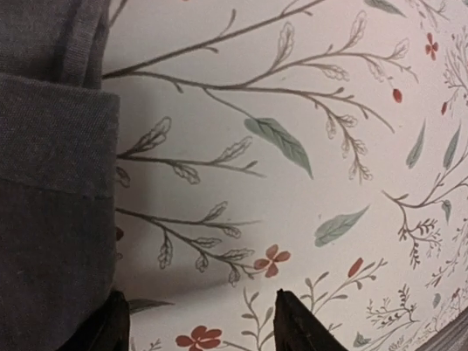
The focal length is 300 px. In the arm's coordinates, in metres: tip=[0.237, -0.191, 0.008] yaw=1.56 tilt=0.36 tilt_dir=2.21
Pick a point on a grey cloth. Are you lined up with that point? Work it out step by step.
Grey cloth: at (20, 130)
Where the gripper would land: (194, 290)
Offset right in the image ≈ -0.049 m
Offset up in the image ≈ 0.062 m
Image right, in the arm's axes = (cos(yaw), sin(yaw)) = (cos(1.56), sin(1.56)) = (0.011, 1.000)
Image up, in the arm's axes = (-sin(yaw), cos(yaw)) = (-1.000, 0.011)
Move = offset right · image right + offset up · image up = -0.049 · (0.011, 1.000) + 0.062 · (-1.000, 0.011) = (-0.063, -0.048) m
New position = tip + move = (0.237, -0.191) + (-0.063, -0.048) = (0.174, -0.239) m
Length of the move = √((-0.063)² + (-0.048)²) = 0.079 m
Lined up (within 0.02 m)? 0.079 ≥ 0.02, so no
